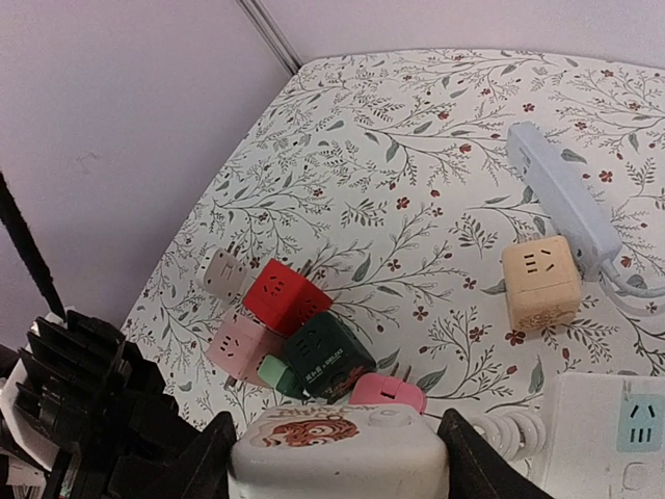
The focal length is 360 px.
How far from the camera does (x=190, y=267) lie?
1.747 ft

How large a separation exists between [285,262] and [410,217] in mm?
164

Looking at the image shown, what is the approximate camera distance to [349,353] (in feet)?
0.92

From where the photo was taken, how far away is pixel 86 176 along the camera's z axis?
49.1 cm

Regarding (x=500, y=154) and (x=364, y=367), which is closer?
(x=364, y=367)

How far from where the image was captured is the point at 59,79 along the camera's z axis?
40.5 centimetres

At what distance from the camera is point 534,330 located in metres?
0.27

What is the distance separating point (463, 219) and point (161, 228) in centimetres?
54.0

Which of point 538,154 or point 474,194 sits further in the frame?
point 474,194

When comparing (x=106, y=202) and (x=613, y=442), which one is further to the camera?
(x=106, y=202)

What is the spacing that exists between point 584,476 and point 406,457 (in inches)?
6.00

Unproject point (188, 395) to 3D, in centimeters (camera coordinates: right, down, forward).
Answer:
(-18.8, 19.0, 40.4)

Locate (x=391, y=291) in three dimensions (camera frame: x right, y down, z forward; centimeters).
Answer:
(5.8, 4.4, 35.3)

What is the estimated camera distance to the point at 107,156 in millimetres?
511

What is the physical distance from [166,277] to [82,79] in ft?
1.22

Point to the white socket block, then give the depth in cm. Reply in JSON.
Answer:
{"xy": [343, 437], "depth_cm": 8.2}

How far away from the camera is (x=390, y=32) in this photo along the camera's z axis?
1.828 ft

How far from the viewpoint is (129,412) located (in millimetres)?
124
